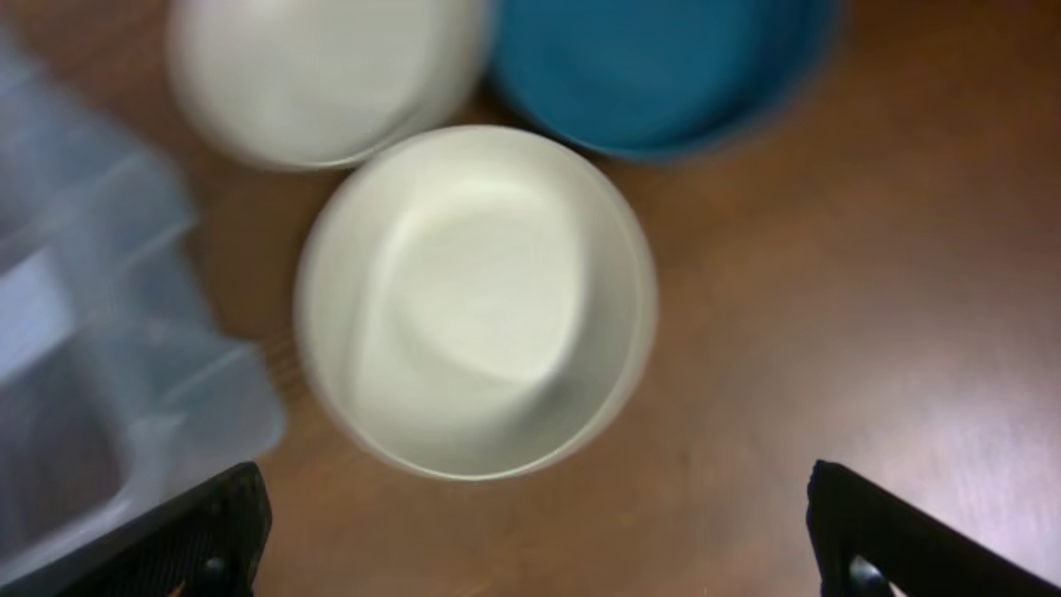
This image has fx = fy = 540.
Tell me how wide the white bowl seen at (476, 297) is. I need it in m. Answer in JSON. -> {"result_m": 0.228}
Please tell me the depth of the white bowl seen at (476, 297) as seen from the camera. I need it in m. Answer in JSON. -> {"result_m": 0.358}
